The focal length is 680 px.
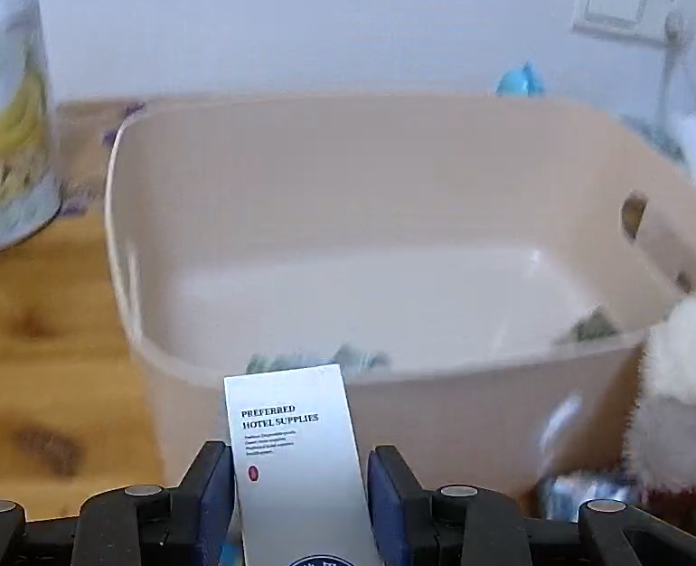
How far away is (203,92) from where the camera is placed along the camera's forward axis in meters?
0.608

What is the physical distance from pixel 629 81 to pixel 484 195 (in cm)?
42.5

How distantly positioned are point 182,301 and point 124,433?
0.095 m

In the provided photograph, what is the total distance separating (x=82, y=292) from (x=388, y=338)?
18.0 centimetres

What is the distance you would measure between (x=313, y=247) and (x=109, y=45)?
310 mm

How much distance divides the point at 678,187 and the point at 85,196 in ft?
1.270

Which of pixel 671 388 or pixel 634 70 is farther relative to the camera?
pixel 634 70

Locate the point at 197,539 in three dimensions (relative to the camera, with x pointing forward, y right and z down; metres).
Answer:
(0.097, -0.023, 0.040)

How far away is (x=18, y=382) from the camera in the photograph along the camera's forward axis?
318 millimetres

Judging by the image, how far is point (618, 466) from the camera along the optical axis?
11.80 inches

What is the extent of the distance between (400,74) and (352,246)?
0.305 metres

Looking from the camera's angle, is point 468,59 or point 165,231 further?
point 468,59

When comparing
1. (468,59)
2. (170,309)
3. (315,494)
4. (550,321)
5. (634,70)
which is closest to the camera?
(315,494)

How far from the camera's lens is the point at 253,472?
0.132 meters

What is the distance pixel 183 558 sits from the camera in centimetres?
9.5

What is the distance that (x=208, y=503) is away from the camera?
109 millimetres

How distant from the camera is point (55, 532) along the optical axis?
91mm

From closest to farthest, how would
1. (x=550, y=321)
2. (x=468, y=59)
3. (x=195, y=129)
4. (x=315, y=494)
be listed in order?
(x=315, y=494), (x=195, y=129), (x=550, y=321), (x=468, y=59)

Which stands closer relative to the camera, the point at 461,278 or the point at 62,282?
the point at 62,282

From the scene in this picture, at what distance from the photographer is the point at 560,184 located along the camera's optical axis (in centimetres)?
41.4

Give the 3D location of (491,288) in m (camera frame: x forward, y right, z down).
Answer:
(0.417, 0.090, 0.003)

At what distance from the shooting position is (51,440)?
293 mm

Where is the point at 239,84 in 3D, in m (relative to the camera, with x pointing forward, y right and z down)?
(0.612, -0.100, -0.187)
